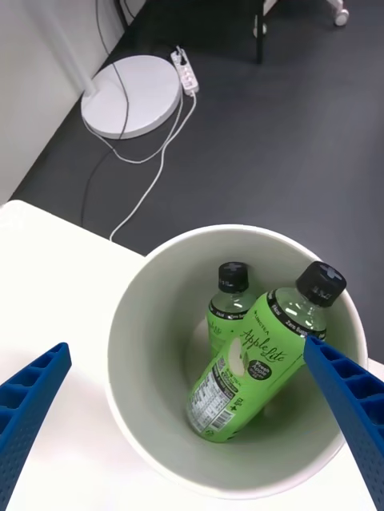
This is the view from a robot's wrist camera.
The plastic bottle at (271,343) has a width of 55 mm.
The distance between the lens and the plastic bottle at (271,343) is 240 mm.
